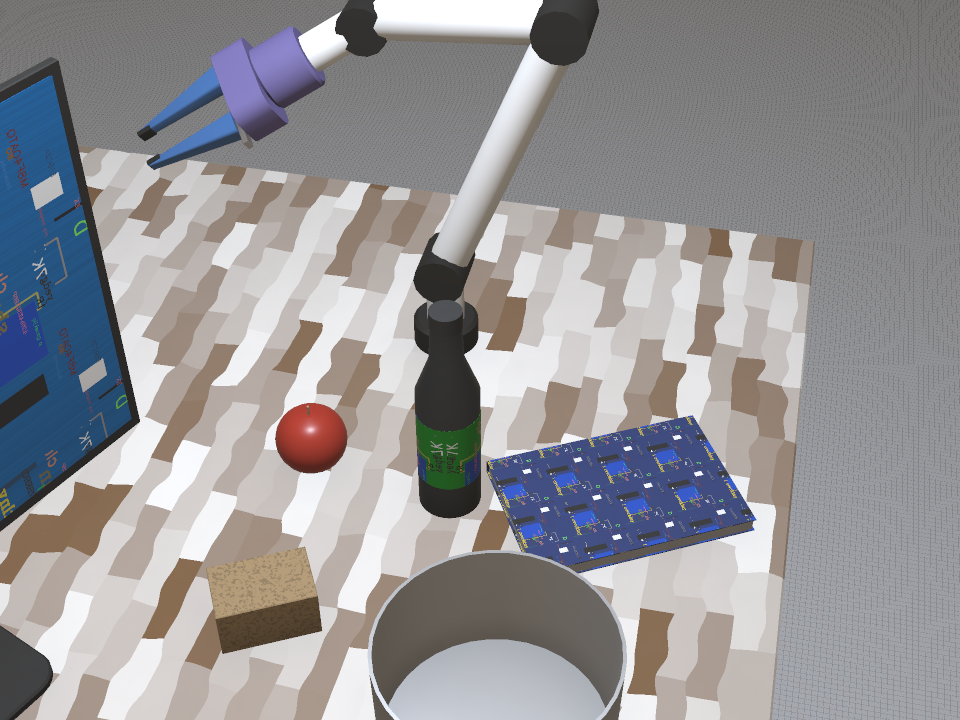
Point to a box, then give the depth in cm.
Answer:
[264,599], 120.9 cm

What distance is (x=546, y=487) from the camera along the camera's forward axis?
1354 millimetres

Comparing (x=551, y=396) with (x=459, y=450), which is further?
(x=551, y=396)

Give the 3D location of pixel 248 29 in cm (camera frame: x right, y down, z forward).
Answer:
(-58.8, -83.9, 358.4)

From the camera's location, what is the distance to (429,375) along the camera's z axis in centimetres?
124.7

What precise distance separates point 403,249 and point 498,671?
614 millimetres

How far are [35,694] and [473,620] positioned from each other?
0.37m

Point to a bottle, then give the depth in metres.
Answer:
(448, 419), 1.259 metres

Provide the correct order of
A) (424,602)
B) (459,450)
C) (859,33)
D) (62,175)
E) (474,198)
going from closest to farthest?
1. (62,175)
2. (424,602)
3. (459,450)
4. (474,198)
5. (859,33)

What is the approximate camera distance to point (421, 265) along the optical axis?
1446 mm

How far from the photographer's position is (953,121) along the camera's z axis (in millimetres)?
3244

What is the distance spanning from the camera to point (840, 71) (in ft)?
11.20

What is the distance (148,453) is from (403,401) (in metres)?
0.26

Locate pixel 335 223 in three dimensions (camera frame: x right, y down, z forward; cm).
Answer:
(-17.4, -16.5, 170.4)

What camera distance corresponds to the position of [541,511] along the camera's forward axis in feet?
4.37

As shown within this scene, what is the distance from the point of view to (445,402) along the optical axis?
125.0cm

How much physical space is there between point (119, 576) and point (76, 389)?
19.5cm

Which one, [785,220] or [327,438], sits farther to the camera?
[785,220]

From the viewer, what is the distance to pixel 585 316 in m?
1.57
